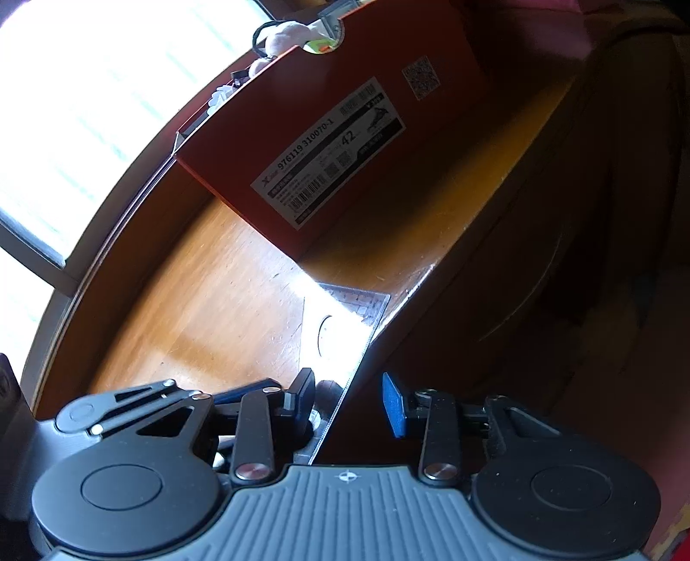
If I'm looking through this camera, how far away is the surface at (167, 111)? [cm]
52.9 cm, roughly.
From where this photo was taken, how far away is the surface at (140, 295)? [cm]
43.4 cm or so.
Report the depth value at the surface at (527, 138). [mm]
176 mm.
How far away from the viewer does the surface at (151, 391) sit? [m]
The depth is 0.137 m.
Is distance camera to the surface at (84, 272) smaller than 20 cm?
No.
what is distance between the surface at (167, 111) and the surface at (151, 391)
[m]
About 0.680 m, straight-line.
